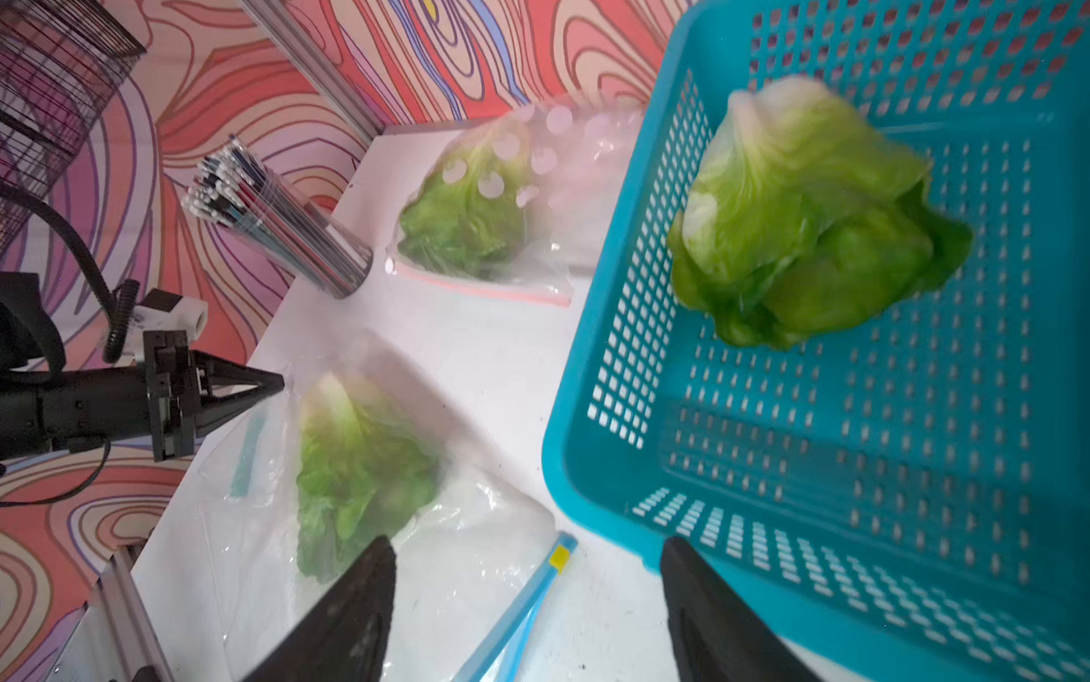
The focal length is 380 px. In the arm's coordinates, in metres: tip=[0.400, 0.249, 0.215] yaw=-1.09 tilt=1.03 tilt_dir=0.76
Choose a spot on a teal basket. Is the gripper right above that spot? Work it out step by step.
Teal basket: at (868, 470)
Where the gripper would land: (651, 565)
Offset right in the image ≈ 0.130 m
Offset up in the image ≈ 0.046 m
Image right, in the arm's axes = (cos(yaw), sin(yaw)) = (cos(-1.09), sin(-1.09)) = (0.462, -0.887)
Image up, in the arm's axes = (-sin(yaw), cos(yaw)) = (0.887, 0.462)
Move = offset right · image right + offset up · image up = 0.130 · (0.462, -0.887) + 0.046 · (0.887, 0.462) = (0.101, -0.094) m
Target = tip + move = (0.400, 0.249) + (0.101, -0.094) = (0.501, 0.155) m
Distance to move = √(0.101² + (-0.094)²) = 0.138 m
Lined up (within 0.02 m)? 0.138 ≥ 0.02, so no
